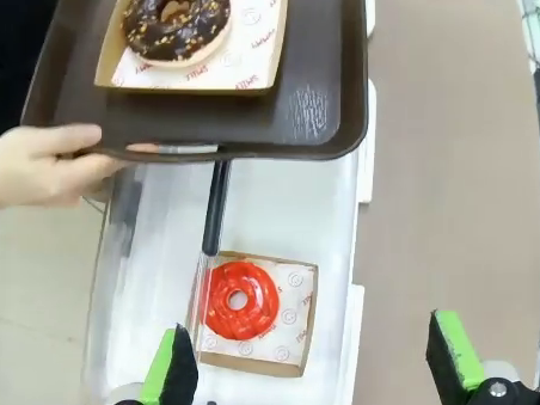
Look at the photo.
Query: Please report the distance between the lens and the brown tray at (312,115). No need to be exact. Reply in plain English.
Result: Approximately 33 cm.
Query: Give your best guess for how wide the red donut at (243,324) is. No need to be exact. Reply in plain English.
Result: That'd be about 8 cm.
Query: Find the distance between the chocolate donut at (166,37) and the camera. No need to be exact. Reply in plain English.
Result: 31 cm, roughly.
Query: Distance of the smooth white tray at (290,210) from the lens? No need to be exact. Reply in plain English.
Result: It's 53 cm away.
Query: How far into the scene is the red donut at (243,324), counting from the camera? No need to be exact. Reply in plain English.
Result: 47 cm, roughly.
